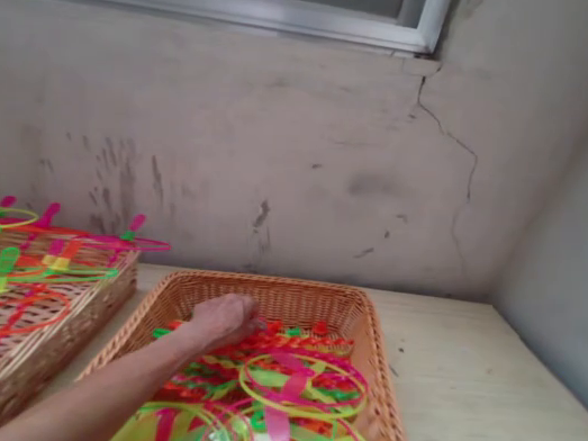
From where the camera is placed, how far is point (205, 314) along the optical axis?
394 millimetres

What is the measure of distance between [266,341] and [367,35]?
0.598 m

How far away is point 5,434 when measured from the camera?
18.3 cm

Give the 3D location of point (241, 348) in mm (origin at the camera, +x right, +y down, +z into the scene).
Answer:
(-63, 204, 426)

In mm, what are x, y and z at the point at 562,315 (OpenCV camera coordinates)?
(449, 212, 575)

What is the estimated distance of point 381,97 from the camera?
1.770 ft

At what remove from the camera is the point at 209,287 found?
530mm

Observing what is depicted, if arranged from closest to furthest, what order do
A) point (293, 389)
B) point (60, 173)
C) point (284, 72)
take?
point (293, 389)
point (284, 72)
point (60, 173)

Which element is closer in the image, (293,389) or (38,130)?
(293,389)

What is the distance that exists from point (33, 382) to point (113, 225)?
0.356 metres

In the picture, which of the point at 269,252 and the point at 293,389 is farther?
the point at 269,252

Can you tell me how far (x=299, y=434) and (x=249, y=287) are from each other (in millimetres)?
259

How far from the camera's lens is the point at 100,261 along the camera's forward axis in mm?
556

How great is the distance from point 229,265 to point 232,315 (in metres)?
0.316

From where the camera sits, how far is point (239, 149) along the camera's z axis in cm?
57.7

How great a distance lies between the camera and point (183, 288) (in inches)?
20.40

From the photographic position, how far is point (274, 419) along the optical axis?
308 millimetres

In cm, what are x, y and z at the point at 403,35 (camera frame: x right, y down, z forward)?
(17.0, -38.3, 53.7)

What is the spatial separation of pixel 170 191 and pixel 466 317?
630 mm

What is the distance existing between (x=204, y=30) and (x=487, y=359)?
0.754 meters

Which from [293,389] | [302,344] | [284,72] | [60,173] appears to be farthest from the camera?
[60,173]

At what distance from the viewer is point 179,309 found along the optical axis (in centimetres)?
51.9

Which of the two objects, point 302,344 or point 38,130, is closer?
point 302,344
